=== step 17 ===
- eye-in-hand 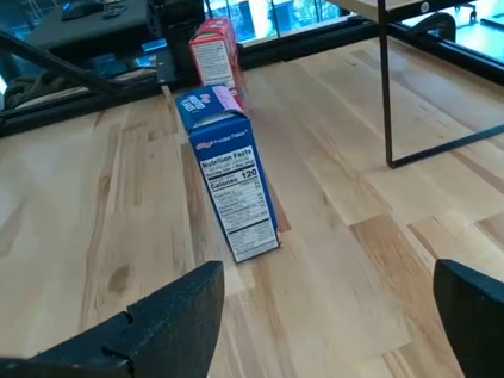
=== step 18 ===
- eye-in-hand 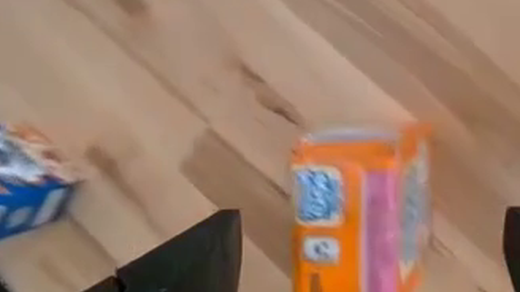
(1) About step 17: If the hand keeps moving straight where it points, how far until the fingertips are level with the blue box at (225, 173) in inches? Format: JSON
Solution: {"value_in": 6}
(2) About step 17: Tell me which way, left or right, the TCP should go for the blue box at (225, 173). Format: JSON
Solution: {"value": "left"}
